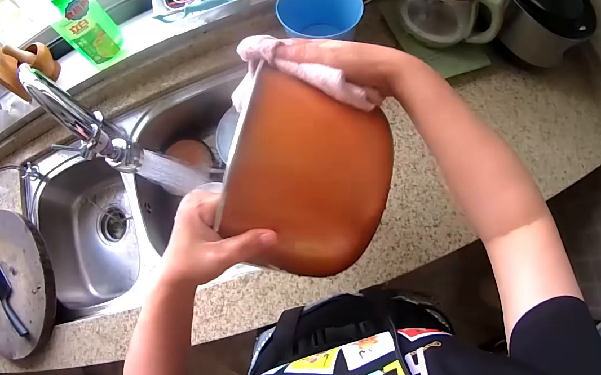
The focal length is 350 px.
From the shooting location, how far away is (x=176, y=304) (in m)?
0.30

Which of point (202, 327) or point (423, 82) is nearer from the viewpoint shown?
point (423, 82)

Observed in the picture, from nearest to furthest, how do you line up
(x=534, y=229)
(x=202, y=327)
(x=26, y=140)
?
1. (x=534, y=229)
2. (x=202, y=327)
3. (x=26, y=140)

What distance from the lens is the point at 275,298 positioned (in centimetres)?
60.2

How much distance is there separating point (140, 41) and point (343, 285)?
646mm

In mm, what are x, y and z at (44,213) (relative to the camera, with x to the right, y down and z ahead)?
(-658, 77, 719)

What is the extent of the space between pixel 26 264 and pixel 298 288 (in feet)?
2.04

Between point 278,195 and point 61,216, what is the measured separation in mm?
779

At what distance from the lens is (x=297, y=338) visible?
1.355 feet

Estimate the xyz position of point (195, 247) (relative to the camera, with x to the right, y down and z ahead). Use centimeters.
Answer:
(-8.8, 5.1, 28.1)

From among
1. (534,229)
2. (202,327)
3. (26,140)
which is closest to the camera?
(534,229)

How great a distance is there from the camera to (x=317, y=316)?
0.45 metres

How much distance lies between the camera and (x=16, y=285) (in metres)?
0.59

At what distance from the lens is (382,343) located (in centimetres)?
28.0

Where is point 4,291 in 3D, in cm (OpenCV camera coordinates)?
(-69.2, 25.8, 56.5)

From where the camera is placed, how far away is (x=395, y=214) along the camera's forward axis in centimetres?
61.7

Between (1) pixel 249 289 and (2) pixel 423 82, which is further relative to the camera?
(1) pixel 249 289

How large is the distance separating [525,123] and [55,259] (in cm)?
113.2

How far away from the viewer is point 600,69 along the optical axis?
59.0cm

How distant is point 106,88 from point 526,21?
36.81 inches

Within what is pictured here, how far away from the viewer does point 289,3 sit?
634mm

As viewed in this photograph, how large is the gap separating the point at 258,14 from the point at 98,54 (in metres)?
0.36
